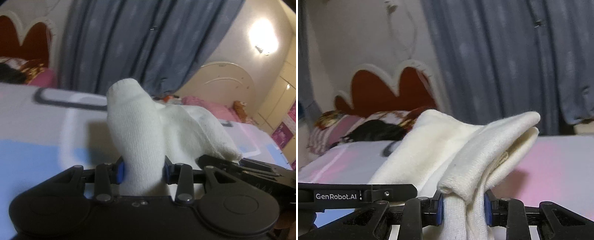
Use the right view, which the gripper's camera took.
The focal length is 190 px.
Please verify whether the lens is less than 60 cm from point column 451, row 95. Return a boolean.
false
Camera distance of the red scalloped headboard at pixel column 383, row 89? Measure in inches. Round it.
63 in
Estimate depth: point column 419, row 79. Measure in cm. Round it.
143 cm
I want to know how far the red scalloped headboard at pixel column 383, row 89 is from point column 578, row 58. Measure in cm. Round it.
151 cm
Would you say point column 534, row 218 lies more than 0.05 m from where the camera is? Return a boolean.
true
